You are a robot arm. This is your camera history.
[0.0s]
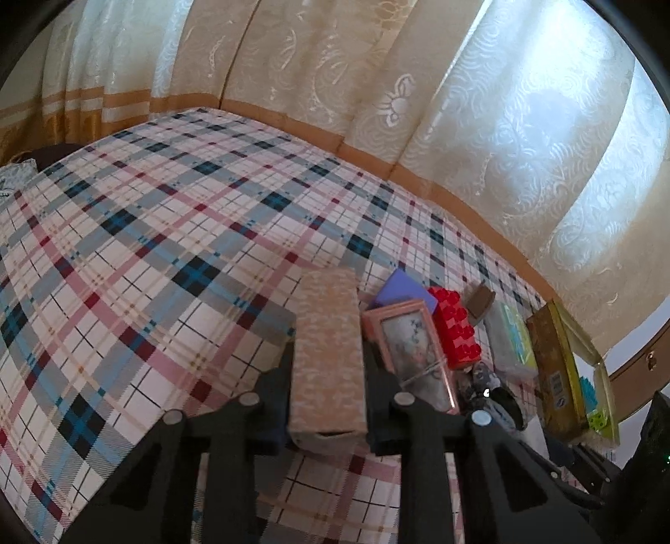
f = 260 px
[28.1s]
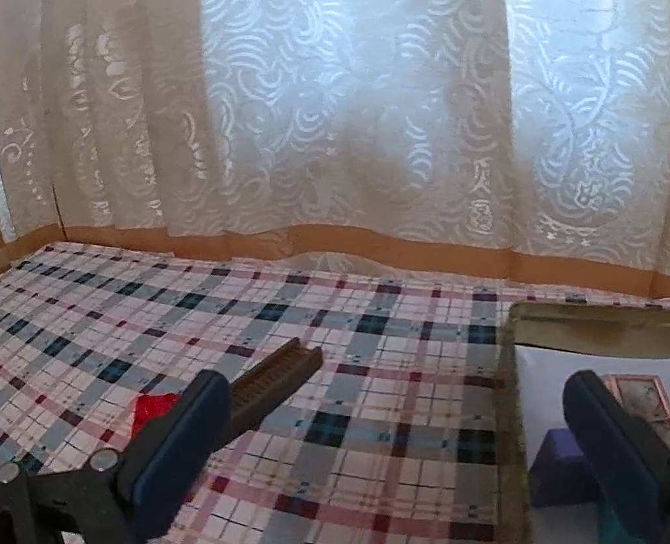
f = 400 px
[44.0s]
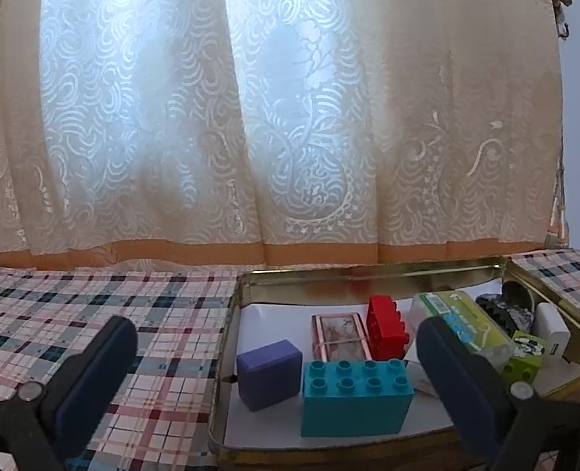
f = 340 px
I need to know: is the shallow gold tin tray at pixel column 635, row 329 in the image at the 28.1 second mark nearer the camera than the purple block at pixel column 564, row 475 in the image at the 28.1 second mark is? nope
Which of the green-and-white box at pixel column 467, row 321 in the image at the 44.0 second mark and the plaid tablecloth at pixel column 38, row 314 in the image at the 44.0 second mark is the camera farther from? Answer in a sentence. The plaid tablecloth is deeper.
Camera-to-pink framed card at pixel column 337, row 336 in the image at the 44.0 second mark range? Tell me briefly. Around 10.0 inches.
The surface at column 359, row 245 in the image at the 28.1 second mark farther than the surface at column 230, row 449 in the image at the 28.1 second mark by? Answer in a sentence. That's about 7.3 inches.
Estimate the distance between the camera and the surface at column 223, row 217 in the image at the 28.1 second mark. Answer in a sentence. Its depth is about 15.7 inches.
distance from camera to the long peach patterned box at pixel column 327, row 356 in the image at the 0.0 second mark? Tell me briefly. Estimated at 3.7 inches.
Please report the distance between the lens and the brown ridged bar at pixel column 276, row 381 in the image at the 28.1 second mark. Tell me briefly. Close to 9.3 inches.
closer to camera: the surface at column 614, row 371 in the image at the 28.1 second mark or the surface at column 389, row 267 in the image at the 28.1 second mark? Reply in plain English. The surface at column 614, row 371 in the image at the 28.1 second mark.
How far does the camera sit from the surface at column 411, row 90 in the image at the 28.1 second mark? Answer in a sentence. I'd estimate 11.5 inches.
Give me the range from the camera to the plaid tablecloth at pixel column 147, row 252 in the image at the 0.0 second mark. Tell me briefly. Maybe 5.2 inches.
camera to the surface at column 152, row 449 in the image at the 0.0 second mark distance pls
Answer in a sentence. I'd say 1.9 inches.
